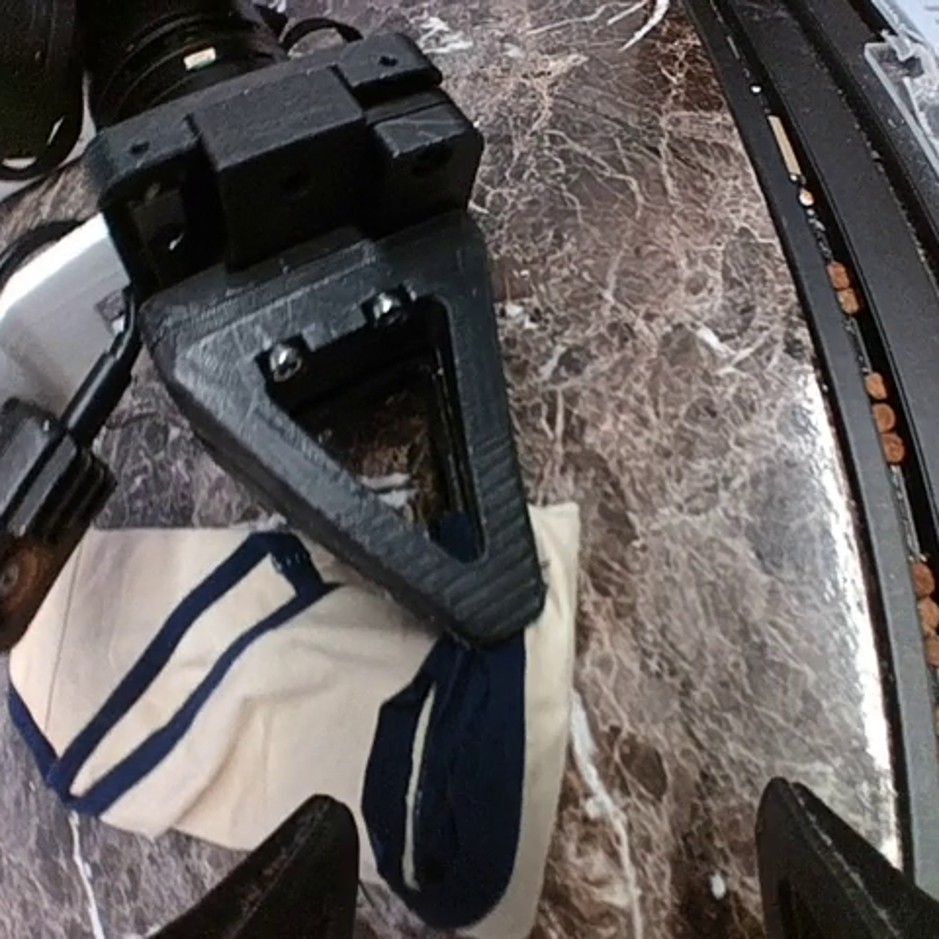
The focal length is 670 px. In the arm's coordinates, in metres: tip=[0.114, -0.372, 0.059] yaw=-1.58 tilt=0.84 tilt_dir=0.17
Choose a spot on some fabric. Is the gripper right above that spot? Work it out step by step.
Fabric: pixel (214, 675)
Where the gripper would land: (600, 801)
Offset right in the picture ≈ -0.094 m
Offset up in the picture ≈ 0.026 m
Picture right, in the arm's axes = (cos(yaw), sin(yaw)) = (cos(-1.58), sin(-1.58)) = (-0.009, -1.000)
Picture up, in the arm's axes = (-sin(yaw), cos(yaw)) = (1.000, -0.009)
Move = offset right × picture right + offset up × picture up = -0.094 × (-0.009, -1.000) + 0.026 × (1.000, -0.009) = (0.027, 0.094) m
Target = tip + move = (0.114, -0.372) + (0.027, 0.094) = (0.141, -0.278) m
Length of the move = √(0.027² + 0.094²) = 0.098 m
Lined up (within 0.02 m)? 0.098 ≥ 0.02, so no
